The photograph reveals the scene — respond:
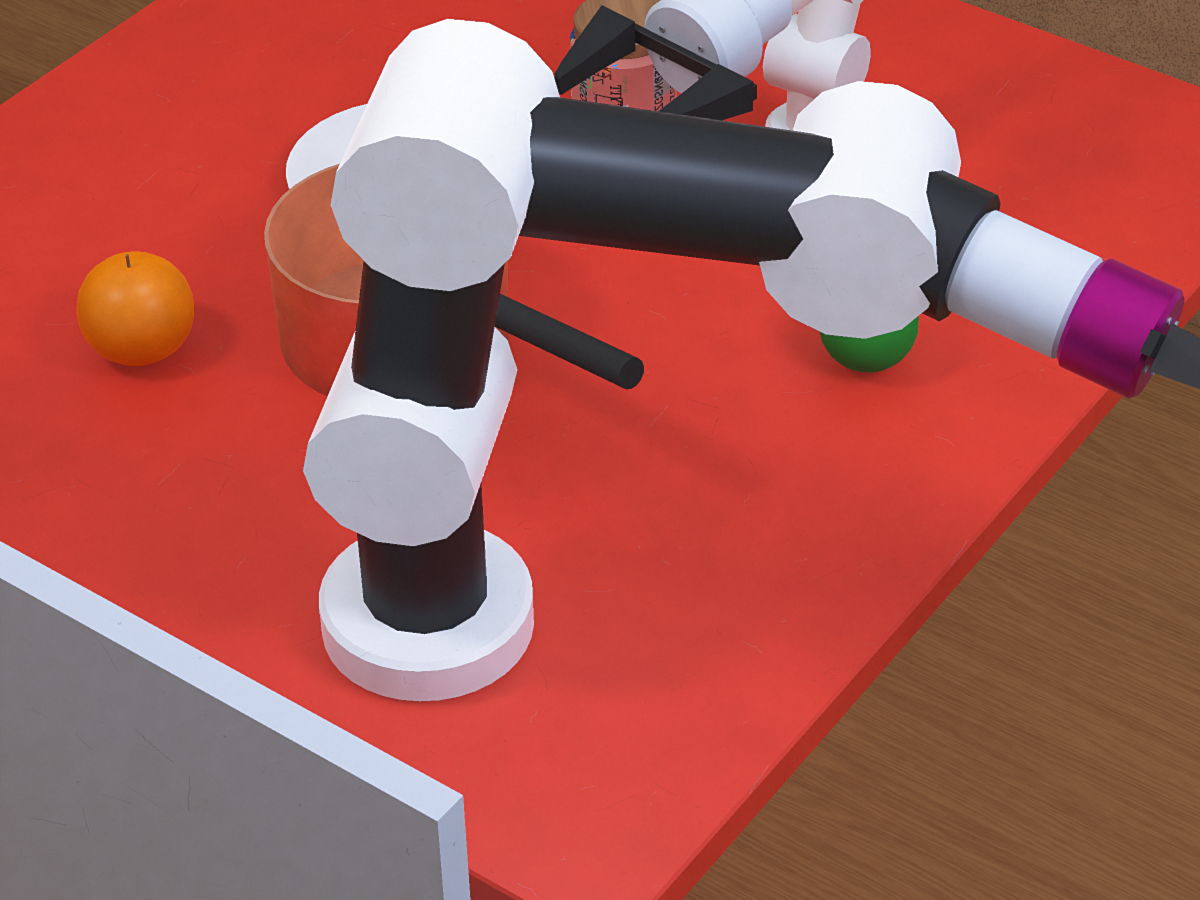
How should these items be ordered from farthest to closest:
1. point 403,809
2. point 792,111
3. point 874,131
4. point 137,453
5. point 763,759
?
point 792,111
point 137,453
point 763,759
point 874,131
point 403,809

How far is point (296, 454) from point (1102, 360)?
0.61 metres

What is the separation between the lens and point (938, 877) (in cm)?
261.7

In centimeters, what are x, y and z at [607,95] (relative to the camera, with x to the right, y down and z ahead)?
(0.6, -26.5, 213.0)

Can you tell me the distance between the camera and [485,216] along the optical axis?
1522 millimetres

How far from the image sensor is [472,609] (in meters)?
1.78

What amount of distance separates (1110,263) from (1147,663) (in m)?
1.28

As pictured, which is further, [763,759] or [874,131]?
[763,759]

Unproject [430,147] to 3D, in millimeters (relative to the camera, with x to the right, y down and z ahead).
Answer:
(-89, -159, 1499)

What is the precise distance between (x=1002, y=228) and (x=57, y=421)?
0.72 m

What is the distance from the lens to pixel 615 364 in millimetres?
1833

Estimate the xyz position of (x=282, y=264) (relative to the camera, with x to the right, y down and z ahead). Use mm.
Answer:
(-227, -133, 2034)

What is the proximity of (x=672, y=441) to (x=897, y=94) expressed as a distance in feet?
1.25

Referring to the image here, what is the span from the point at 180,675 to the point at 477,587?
1.215 ft

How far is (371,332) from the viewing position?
1.63 metres

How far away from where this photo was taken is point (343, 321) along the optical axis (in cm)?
194.0

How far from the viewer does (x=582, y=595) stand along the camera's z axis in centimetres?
185.0

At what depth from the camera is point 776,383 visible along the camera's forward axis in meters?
2.00

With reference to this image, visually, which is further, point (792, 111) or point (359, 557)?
point (792, 111)

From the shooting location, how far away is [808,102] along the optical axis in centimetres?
214.0

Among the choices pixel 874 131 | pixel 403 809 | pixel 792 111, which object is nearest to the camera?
pixel 403 809

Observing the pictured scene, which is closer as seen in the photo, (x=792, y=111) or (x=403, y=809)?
(x=403, y=809)

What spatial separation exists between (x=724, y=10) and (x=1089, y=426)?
1.289 feet
